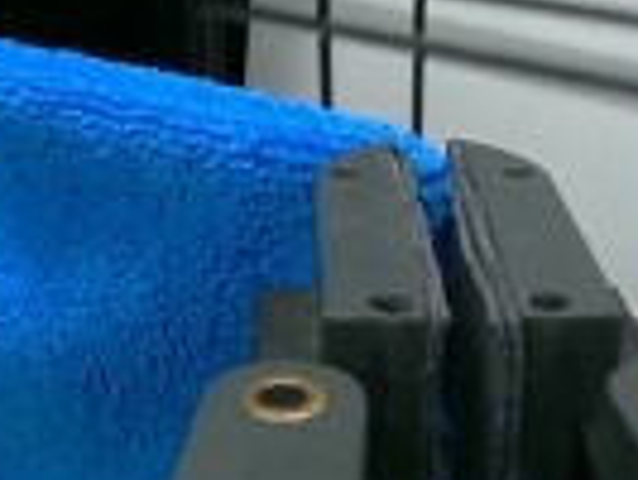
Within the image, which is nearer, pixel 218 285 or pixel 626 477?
pixel 626 477

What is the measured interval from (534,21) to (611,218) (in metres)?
0.33

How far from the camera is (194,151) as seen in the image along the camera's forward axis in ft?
0.47

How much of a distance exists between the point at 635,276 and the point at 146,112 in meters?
1.56

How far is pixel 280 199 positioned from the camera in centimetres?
13.2

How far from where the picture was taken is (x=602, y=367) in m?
0.08

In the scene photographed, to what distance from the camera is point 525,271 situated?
3.38 inches

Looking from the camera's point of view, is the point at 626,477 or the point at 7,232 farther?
the point at 7,232

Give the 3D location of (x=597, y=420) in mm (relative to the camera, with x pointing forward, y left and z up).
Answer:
(77, -20, -13)

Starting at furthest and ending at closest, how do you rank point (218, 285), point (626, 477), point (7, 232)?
point (7, 232) → point (218, 285) → point (626, 477)

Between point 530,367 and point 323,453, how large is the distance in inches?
0.83

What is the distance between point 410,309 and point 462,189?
29 millimetres

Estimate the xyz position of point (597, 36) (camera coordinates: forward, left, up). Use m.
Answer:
(1.518, -0.411, 0.302)

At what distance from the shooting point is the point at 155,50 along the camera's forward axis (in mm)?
1651

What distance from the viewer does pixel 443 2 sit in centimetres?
167.7

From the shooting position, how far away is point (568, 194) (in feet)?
5.41

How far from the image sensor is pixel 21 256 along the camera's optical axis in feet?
0.56

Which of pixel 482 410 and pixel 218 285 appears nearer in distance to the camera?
pixel 482 410

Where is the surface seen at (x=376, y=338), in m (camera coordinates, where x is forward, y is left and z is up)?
(0.078, -0.004, -0.007)

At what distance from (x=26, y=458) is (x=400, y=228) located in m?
0.11

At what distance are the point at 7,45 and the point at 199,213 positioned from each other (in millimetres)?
70

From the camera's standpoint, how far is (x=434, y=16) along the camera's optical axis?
1.71 meters

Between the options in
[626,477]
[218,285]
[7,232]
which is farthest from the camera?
[7,232]
